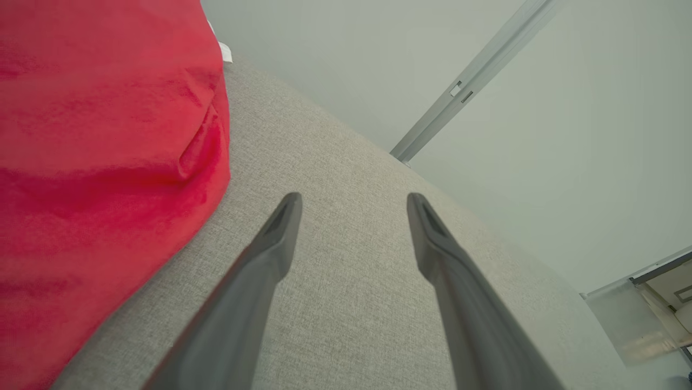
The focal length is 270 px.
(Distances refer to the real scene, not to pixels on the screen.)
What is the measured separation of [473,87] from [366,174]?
45.0 cm

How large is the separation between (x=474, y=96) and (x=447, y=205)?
1.198 feet

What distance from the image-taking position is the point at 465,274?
7.4cm

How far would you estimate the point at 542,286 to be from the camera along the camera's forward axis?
0.445m

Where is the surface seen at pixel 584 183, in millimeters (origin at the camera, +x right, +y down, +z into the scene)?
(694, -9, 743)

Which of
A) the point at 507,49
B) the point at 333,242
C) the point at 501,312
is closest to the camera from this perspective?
the point at 501,312

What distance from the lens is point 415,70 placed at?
23.41 inches

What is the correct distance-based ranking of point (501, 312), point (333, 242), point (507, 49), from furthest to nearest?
point (507, 49), point (333, 242), point (501, 312)

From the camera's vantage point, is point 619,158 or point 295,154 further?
point 619,158

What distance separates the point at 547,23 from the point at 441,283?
0.679 meters

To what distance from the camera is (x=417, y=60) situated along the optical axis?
0.582 meters

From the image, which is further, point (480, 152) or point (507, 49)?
point (480, 152)

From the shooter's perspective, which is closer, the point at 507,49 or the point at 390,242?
the point at 390,242

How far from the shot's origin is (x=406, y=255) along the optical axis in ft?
0.882

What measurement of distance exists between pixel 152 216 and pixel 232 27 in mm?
575

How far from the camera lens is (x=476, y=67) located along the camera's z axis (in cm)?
58.0

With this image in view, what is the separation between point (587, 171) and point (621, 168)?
0.089 meters

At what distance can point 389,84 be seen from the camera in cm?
62.3

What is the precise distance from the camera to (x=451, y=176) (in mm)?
784

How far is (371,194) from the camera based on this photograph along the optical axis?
30.3cm

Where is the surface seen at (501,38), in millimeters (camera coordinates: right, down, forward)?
(325, -309, 536)

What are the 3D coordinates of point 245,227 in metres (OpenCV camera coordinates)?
(-0.072, 0.029, 0.188)

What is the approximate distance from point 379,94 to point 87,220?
604 mm
